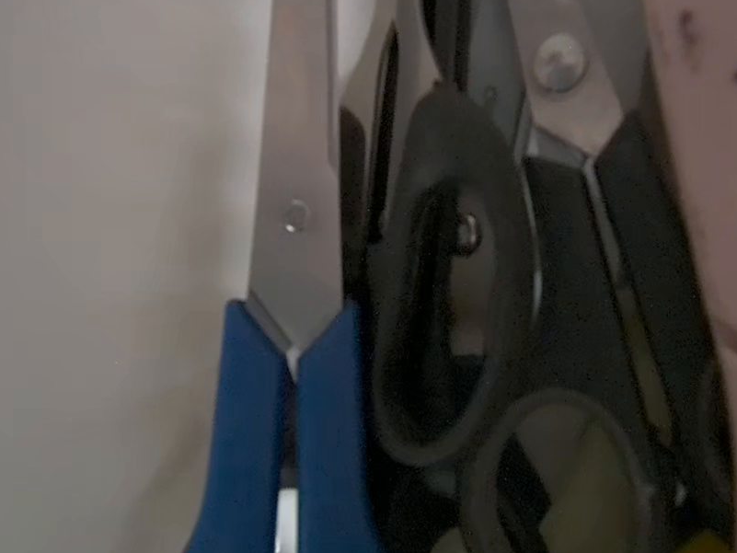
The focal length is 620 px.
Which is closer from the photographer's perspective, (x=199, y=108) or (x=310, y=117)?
(x=310, y=117)

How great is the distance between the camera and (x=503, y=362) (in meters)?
0.088

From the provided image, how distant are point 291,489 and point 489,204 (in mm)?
56

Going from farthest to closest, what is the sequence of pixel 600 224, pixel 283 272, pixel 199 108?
pixel 199 108 > pixel 283 272 > pixel 600 224

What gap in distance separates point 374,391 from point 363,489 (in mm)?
14

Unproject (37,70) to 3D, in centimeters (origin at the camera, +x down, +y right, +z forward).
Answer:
(-3.9, -6.6, 14.1)

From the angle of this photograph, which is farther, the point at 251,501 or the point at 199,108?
the point at 199,108

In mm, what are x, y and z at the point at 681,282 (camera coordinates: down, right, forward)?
(1, 42, 78)

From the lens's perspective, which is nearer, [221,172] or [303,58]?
[303,58]

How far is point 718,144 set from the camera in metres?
0.069

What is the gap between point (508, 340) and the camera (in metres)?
0.088

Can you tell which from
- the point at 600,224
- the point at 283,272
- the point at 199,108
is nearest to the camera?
the point at 600,224

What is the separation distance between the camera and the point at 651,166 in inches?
3.26

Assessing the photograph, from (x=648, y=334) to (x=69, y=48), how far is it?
0.407 ft

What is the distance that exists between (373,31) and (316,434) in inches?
2.49

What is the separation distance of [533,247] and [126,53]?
0.305ft

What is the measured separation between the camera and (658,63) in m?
0.076

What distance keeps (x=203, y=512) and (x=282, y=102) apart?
6.1 cm

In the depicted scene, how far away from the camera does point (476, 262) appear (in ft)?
0.323

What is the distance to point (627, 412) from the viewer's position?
80 mm

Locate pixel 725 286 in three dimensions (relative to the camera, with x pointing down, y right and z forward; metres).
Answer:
(0.001, 0.042, 0.067)

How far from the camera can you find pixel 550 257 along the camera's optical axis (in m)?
0.087

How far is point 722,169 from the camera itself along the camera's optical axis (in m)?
0.069
